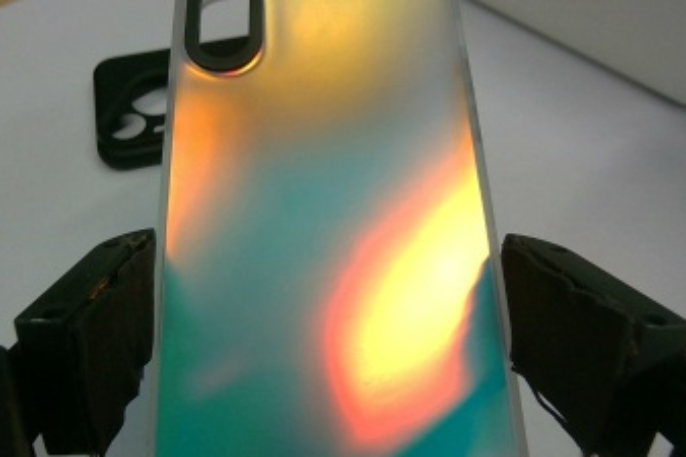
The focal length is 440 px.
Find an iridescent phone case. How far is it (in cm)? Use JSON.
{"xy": [335, 384], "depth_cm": 7.8}
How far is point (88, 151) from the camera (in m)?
0.216
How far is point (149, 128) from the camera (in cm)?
20.9
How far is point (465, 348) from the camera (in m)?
0.081
